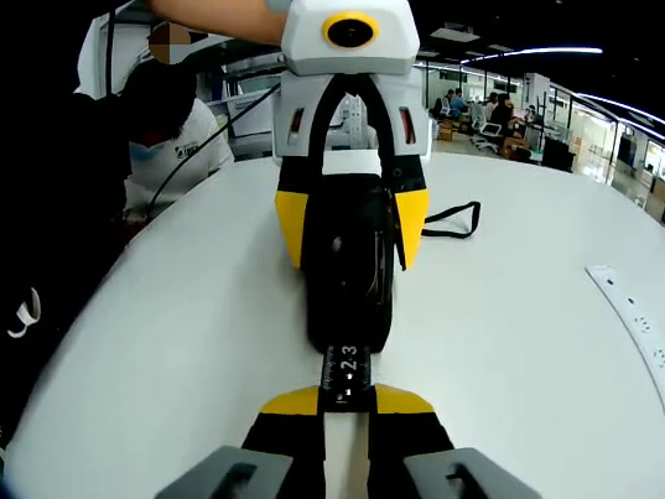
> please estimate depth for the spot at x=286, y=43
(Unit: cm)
11.5 cm
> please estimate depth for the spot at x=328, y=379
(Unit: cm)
11.5 cm
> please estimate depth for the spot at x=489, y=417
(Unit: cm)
9.3 cm
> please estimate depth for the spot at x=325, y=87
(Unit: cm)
14.2 cm
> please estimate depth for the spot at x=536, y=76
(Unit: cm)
320.5 cm
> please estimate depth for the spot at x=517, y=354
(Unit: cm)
12.0 cm
